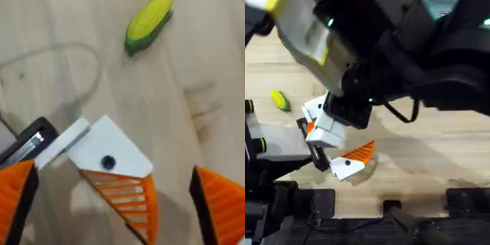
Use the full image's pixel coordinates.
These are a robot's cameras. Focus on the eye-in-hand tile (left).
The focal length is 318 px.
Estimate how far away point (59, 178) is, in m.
0.401
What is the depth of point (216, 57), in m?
0.430
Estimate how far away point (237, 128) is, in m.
0.416
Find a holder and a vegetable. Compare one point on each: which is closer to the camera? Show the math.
Holder: pixel (110, 151), depth ≈ 22.3 cm
Vegetable: pixel (149, 22), depth ≈ 40.3 cm
Compare the depths: 22.3 < 40.3
Closer: holder
